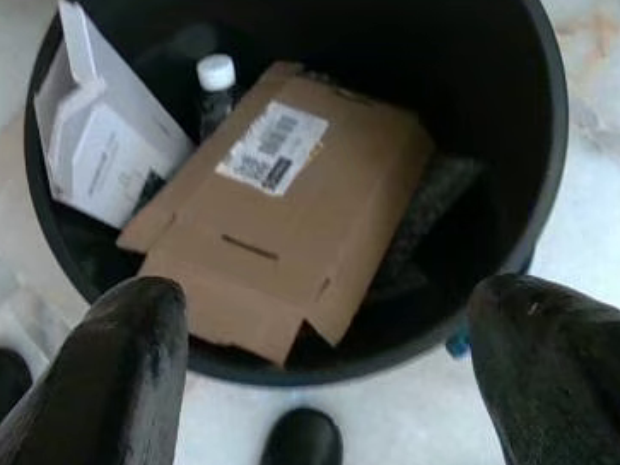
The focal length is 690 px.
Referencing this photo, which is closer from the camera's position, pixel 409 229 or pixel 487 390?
pixel 487 390

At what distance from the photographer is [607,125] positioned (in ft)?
2.29

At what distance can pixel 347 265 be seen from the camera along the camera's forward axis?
466 millimetres

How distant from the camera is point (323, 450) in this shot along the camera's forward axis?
23.99 inches

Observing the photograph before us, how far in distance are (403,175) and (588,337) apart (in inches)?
17.81

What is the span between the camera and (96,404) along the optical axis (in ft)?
0.20

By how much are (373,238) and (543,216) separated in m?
0.14

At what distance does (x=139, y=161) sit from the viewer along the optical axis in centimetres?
47.8

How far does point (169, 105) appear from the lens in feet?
1.84

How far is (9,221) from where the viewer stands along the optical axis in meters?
0.69

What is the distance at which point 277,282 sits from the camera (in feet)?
1.45

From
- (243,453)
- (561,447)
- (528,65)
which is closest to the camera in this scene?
(561,447)

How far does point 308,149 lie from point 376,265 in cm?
10.6

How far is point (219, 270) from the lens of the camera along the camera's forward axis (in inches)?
17.61

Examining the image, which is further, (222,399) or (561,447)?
(222,399)

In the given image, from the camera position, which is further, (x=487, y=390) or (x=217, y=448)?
(x=217, y=448)

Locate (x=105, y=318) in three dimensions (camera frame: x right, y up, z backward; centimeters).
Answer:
(-2.4, -1.0, -7.7)

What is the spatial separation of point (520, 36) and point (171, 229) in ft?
0.81

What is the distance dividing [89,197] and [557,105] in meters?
0.28

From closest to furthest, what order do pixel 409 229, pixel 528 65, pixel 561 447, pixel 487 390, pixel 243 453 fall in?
pixel 561 447 < pixel 487 390 < pixel 528 65 < pixel 409 229 < pixel 243 453

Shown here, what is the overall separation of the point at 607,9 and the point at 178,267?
0.51 m

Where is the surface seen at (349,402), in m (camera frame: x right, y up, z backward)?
(0.035, -0.160, -0.659)

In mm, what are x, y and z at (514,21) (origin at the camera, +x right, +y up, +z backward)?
(115, 121, -414)
